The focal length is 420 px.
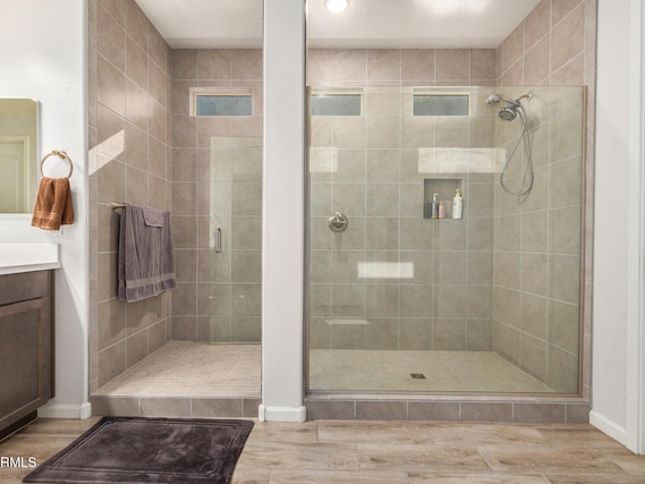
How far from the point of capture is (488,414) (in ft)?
7.14

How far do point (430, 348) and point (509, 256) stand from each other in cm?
66

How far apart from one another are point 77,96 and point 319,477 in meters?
2.15

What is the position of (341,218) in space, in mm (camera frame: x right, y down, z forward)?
(102, -127, 2237)

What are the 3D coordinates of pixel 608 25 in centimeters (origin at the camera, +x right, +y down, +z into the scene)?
(139, -106, 206)

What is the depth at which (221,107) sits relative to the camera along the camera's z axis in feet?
11.7

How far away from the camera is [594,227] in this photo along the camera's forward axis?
2.17 meters

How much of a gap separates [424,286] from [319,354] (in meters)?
0.67

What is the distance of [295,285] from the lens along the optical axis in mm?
2171

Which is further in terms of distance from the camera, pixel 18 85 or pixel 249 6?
pixel 249 6

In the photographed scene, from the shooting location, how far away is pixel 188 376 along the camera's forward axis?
254 cm

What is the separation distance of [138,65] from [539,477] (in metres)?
3.30

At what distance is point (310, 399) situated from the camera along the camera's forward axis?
7.20ft

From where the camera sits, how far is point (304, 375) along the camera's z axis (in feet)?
7.32

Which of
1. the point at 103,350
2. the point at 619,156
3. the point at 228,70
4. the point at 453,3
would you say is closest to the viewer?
the point at 619,156

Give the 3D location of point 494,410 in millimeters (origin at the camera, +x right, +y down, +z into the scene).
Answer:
(887, 870, 2177)

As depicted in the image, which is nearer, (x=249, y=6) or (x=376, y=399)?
(x=376, y=399)

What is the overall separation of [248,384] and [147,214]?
1345mm

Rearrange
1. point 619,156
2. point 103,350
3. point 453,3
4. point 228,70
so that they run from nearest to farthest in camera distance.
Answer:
point 619,156 → point 103,350 → point 453,3 → point 228,70

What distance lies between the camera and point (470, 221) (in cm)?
225

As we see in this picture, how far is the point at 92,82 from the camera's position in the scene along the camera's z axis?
224cm

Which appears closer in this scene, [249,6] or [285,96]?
[285,96]

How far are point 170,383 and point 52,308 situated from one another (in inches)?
29.2
